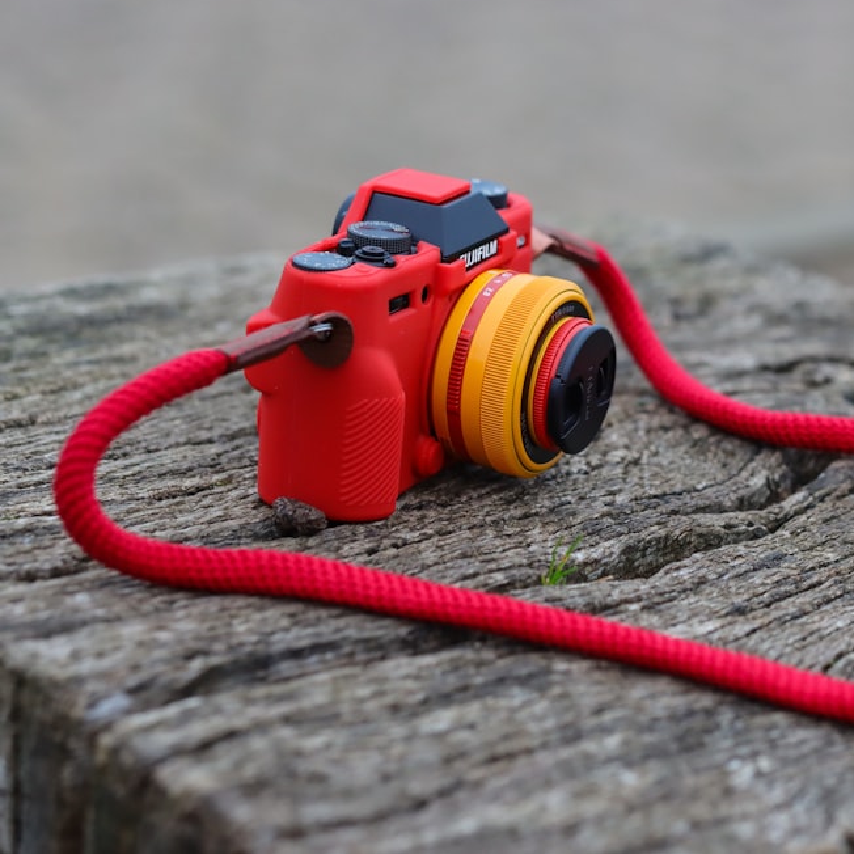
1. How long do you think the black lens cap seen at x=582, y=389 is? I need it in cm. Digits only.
3.8
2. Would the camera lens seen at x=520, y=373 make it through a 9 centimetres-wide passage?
Yes
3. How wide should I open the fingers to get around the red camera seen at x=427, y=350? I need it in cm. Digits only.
10.0
